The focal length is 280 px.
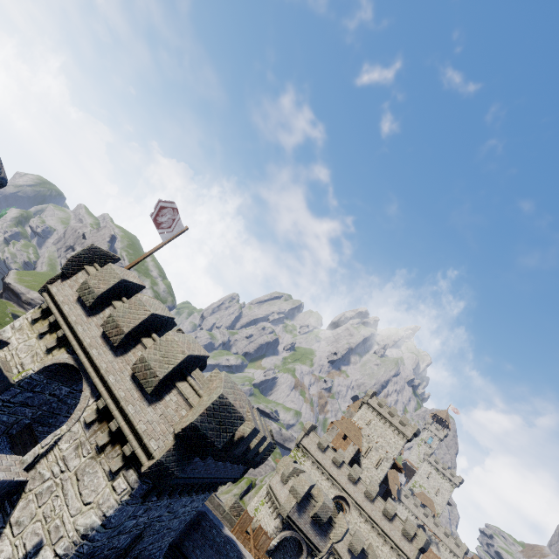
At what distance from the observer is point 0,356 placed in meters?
11.6

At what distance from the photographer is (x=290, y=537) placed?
2855 centimetres

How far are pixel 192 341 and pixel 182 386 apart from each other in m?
1.86

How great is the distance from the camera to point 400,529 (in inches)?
1529

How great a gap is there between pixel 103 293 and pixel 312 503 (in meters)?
27.3

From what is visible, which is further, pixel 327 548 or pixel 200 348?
pixel 327 548

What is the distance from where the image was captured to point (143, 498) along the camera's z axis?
9.05m

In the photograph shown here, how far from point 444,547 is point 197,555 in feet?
307

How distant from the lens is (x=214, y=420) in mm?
8844

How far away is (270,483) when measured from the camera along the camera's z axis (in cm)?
3047

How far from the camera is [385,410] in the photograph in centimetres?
5841

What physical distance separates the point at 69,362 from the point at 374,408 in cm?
6039

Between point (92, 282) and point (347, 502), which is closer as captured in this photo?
point (92, 282)

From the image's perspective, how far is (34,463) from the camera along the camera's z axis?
9.18 metres

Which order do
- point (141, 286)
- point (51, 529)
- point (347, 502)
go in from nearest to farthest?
1. point (51, 529)
2. point (141, 286)
3. point (347, 502)

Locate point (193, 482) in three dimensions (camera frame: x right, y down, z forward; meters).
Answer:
(-3.34, 7.87, 10.84)

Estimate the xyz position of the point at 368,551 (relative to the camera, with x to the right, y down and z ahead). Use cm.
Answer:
(1150, 3529, 3625)

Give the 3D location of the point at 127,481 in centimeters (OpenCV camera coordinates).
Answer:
(-471, 628, 869)

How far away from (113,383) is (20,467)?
3496mm

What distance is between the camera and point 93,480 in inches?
346

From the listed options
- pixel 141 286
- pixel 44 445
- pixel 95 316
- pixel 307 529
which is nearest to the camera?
pixel 44 445

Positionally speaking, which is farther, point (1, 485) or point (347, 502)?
point (347, 502)

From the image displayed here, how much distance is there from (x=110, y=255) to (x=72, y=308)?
3100 mm
